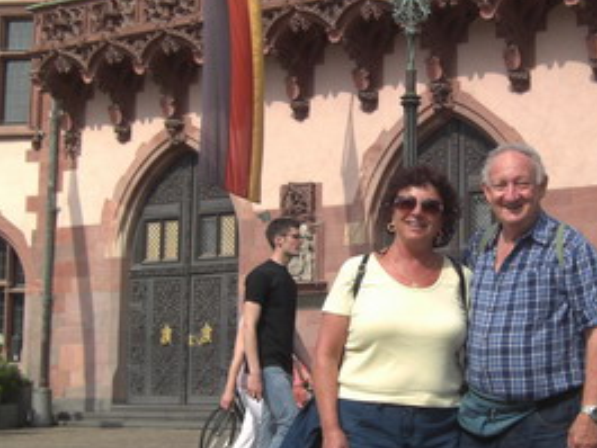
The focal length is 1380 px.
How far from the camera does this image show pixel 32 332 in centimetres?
2820

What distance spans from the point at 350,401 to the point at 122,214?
22583 mm

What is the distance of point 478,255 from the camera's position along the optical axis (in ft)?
17.2

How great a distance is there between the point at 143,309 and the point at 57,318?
195 cm

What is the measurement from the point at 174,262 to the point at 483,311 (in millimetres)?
21799

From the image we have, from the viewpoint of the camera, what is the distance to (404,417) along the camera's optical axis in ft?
15.8

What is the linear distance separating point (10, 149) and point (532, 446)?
2550 centimetres

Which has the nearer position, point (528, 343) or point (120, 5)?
point (528, 343)

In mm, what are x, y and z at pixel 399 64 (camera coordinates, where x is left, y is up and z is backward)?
(-1726, 2731, -23429)

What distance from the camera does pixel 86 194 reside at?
2789cm

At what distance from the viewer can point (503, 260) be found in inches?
200

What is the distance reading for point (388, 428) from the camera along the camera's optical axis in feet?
15.8

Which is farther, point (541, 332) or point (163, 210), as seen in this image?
point (163, 210)

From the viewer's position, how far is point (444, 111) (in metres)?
22.6

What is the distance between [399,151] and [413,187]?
18.2 m

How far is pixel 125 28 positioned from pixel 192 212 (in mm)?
3669

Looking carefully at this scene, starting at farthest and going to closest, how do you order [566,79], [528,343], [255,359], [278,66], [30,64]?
[30,64]
[278,66]
[566,79]
[255,359]
[528,343]

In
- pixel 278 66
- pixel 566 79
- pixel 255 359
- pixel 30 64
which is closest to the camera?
pixel 255 359

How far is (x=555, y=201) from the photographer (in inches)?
824

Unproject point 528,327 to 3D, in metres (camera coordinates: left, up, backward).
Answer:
(-0.82, -0.37, -4.91)

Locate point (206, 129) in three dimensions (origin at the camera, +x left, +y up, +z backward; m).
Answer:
(1.26, 1.30, -19.14)

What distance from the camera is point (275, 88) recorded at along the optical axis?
989 inches

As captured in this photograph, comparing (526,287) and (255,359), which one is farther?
(255,359)
